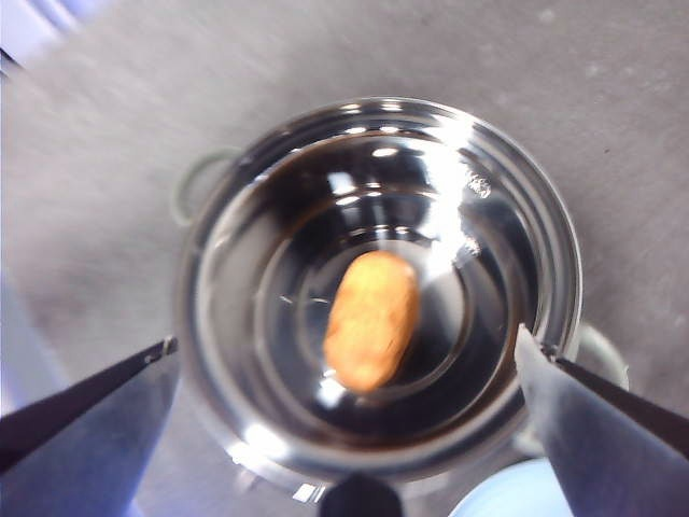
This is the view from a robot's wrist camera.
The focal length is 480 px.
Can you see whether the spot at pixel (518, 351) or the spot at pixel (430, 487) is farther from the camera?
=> The spot at pixel (430, 487)
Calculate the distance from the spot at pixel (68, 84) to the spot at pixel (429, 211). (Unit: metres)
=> 0.470 m
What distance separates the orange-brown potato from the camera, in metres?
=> 0.305 m
